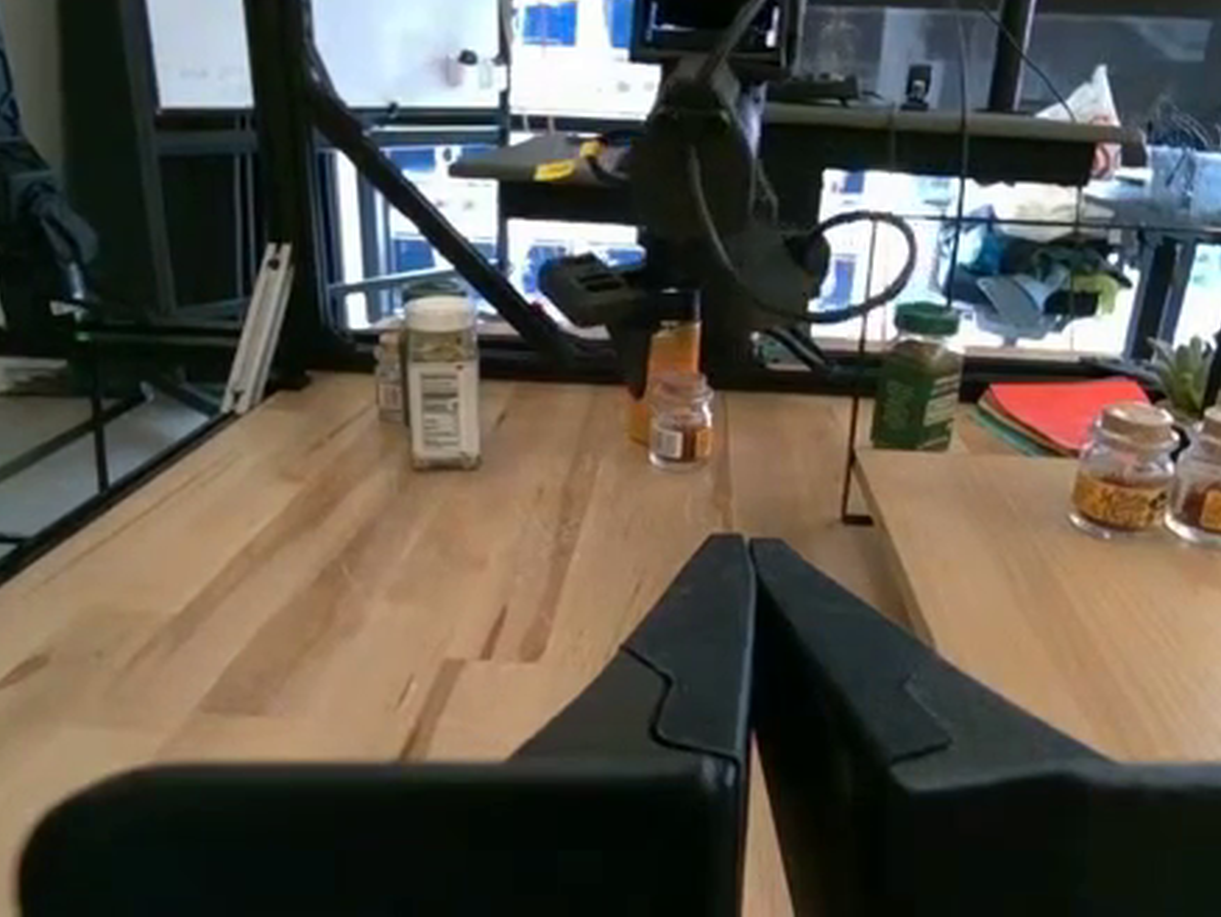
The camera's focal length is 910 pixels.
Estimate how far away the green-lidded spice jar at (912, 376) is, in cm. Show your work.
Actual size ≈ 5.2 cm
Opposite edges: (883, 371), (960, 384)
Size in pixels = √((960 - 883)² + (384 - 371)²) = 78 px
Distance from the camera = focal length · actual size / size in pixels = 910 · 5.2 / 78 = 60.7 cm
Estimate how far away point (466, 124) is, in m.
3.046
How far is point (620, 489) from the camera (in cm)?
57.6
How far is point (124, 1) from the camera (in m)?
2.146
